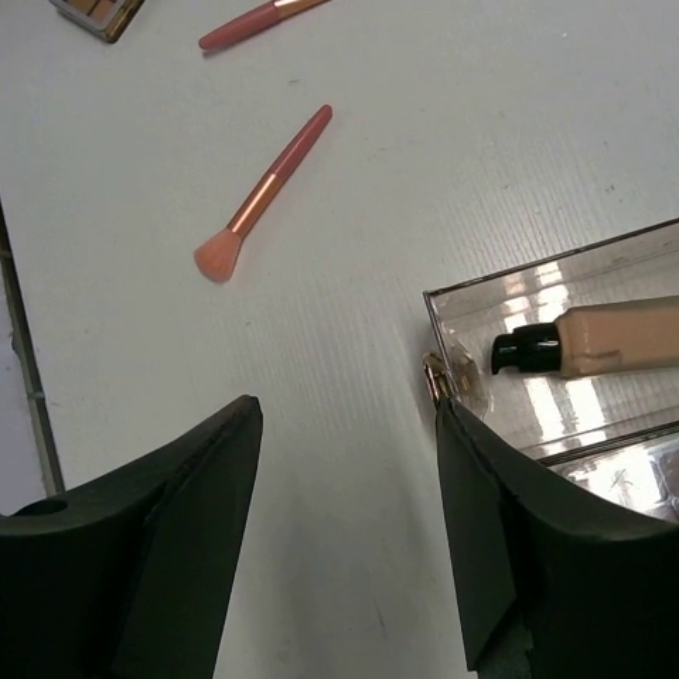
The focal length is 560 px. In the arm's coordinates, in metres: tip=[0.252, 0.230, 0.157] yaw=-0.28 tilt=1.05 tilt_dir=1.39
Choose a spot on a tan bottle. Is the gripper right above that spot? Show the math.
Tan bottle: pixel (655, 333)
Going straight down, the gripper lands at: (402, 420)
Gap right in the picture ≈ 0.115 m
Gap up in the picture ≈ 0.038 m
Picture right, in the arm's axes = (cos(yaw), sin(yaw)) = (cos(-0.28), sin(-0.28)) = (0.961, -0.276)
Picture up, in the arm's axes = (-sin(yaw), cos(yaw)) = (0.276, 0.961)
Move = gap right × picture right + gap up × picture up = 0.115 × (0.961, -0.276) + 0.038 × (0.276, 0.961) = (0.121, 0.005) m
Target = tip + move = (0.252, 0.230) + (0.121, 0.005) = (0.373, 0.235) m
Length of the move = √(0.121² + 0.005²) = 0.121 m
Lined up (within 0.02 m)? 0.121 ≥ 0.02, so no
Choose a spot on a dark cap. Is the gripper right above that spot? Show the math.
Dark cap: pixel (532, 350)
Going straight down, the gripper lands at: (402, 420)
Gap right in the picture ≈ 0.063 m
Gap up in the picture ≈ 0.032 m
Picture right, in the arm's axes = (cos(yaw), sin(yaw)) = (cos(-0.28), sin(-0.28)) = (0.961, -0.276)
Picture up, in the arm's axes = (-sin(yaw), cos(yaw)) = (0.276, 0.961)
Move = gap right × picture right + gap up × picture up = 0.063 × (0.961, -0.276) + 0.032 × (0.276, 0.961) = (0.069, 0.013) m
Target = tip + move = (0.252, 0.230) + (0.069, 0.013) = (0.321, 0.243) m
Length of the move = √(0.069² + 0.013²) = 0.070 m
Lined up (within 0.02 m)? 0.070 ≥ 0.02, so no
